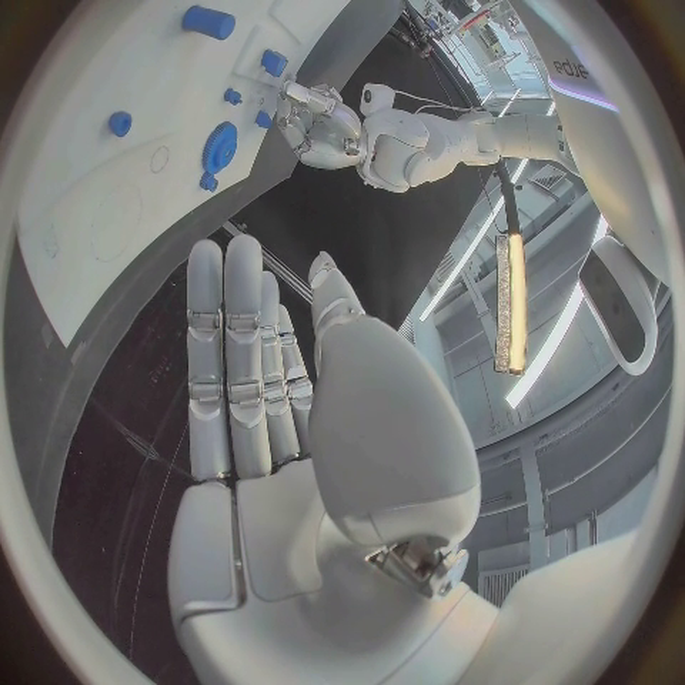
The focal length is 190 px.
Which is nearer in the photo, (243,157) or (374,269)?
(243,157)

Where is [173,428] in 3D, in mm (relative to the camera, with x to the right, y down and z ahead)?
(-621, 266, 551)

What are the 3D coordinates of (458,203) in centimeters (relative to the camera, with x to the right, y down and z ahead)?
(90.0, -81.4, 110.0)

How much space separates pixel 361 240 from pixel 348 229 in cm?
11.1

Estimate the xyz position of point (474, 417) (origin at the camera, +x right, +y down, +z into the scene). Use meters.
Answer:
(1.864, 0.811, 2.118)

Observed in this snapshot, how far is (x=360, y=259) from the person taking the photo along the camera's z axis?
131.1cm

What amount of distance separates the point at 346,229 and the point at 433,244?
672 mm

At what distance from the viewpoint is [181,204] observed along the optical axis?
0.602 feet

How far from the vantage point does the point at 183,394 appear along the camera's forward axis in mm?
610

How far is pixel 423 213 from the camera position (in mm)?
1144

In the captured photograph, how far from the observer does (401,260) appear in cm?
133.2

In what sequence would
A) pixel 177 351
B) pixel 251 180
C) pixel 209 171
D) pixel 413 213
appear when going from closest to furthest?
pixel 209 171
pixel 251 180
pixel 177 351
pixel 413 213

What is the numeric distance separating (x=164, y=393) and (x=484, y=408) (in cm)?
306.2

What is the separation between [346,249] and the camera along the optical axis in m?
1.267

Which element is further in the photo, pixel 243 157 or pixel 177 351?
pixel 177 351

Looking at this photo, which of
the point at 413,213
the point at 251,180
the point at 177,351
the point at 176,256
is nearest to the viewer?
the point at 176,256

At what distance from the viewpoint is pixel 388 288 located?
1449 millimetres

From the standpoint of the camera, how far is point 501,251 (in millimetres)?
452

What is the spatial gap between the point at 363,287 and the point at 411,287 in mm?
407

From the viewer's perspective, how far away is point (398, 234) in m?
1.227

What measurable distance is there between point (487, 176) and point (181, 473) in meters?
2.224

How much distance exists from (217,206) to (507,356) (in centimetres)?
76.3

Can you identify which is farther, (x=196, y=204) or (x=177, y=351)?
(x=177, y=351)
